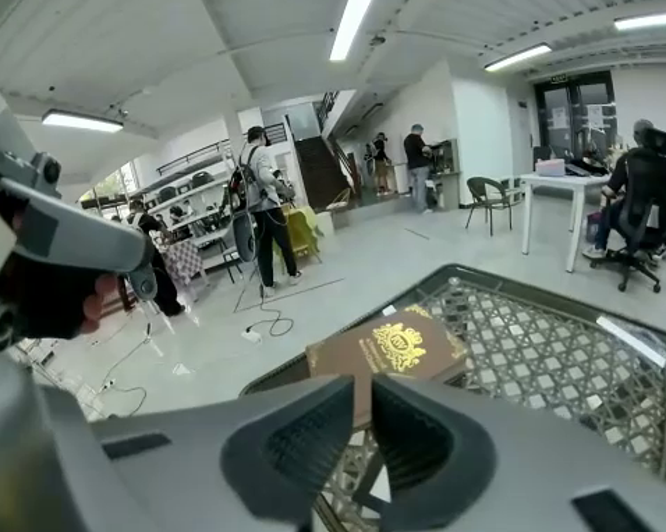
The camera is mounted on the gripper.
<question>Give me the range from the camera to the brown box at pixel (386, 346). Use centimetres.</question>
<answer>29.7cm</answer>
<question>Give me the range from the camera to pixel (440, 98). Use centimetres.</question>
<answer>288.6cm</answer>
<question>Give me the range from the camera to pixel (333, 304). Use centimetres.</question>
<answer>174.3cm</answer>
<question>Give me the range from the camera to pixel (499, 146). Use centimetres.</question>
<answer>296.5cm</answer>
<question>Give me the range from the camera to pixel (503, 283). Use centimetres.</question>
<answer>40.4cm</answer>
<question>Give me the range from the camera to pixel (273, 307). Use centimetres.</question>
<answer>195.3cm</answer>
